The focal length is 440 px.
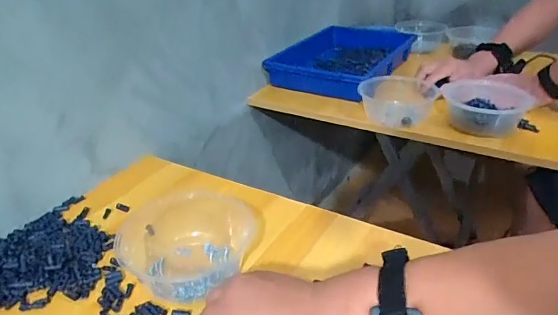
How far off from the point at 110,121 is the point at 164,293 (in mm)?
332

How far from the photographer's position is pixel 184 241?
20.61 inches

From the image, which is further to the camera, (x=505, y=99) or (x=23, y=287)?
(x=505, y=99)

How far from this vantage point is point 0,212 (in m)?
0.550

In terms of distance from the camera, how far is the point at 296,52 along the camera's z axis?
0.976 meters

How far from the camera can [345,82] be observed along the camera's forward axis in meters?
0.870

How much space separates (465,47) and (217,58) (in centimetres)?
63.6

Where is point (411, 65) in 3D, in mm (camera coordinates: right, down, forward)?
(322, -224, 1074)

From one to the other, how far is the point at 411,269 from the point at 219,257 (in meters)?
0.246

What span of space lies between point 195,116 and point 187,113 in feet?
0.078

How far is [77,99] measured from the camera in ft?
2.070

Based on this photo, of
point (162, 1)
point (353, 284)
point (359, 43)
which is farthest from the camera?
point (359, 43)

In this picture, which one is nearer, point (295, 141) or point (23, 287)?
point (23, 287)

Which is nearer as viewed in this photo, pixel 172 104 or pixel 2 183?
pixel 2 183

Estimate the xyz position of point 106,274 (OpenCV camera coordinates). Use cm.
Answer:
(-19.0, 12.9, 48.5)

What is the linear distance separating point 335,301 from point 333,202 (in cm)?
104.0

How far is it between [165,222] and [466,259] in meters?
0.381

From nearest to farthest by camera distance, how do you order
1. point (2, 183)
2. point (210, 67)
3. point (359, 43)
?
point (2, 183)
point (210, 67)
point (359, 43)

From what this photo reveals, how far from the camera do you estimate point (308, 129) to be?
117.3 cm

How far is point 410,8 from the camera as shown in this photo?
1.854 meters

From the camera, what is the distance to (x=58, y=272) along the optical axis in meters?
0.485

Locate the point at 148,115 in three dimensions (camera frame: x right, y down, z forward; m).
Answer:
(-0.217, -0.070, 0.733)

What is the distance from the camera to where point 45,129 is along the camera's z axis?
0.605 metres
